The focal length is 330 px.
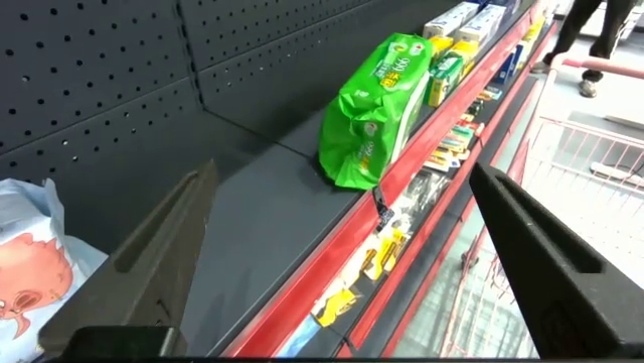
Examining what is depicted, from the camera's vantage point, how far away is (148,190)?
396 mm

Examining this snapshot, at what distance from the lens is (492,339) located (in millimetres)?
1168

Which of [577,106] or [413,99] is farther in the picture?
[577,106]

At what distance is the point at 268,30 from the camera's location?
0.603m

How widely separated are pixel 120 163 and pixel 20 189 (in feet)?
0.703

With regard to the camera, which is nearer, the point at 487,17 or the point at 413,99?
the point at 413,99

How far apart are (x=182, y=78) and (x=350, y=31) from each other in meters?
0.442

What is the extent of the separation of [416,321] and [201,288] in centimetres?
110.2

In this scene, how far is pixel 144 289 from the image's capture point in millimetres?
79

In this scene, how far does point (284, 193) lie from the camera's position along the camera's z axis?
378 mm

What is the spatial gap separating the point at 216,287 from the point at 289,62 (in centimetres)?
50.7

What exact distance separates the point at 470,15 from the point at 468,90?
254mm

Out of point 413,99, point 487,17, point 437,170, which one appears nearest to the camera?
point 413,99

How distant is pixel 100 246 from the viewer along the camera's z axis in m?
0.333

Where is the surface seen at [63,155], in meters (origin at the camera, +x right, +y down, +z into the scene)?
(-0.321, -0.040, 0.417)

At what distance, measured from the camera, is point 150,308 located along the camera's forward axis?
0.081 meters

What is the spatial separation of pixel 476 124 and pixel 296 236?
110.5 cm

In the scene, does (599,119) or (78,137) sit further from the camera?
(599,119)

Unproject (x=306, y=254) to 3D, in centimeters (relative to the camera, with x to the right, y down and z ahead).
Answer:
(-1.5, 6.3, 31.8)

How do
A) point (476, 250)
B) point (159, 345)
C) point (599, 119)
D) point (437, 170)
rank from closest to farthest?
point (159, 345) → point (437, 170) → point (476, 250) → point (599, 119)

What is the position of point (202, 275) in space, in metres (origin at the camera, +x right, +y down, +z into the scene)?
(-0.108, 0.079, 0.304)

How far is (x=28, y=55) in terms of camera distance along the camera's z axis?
36.1 cm

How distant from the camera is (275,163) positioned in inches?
16.44
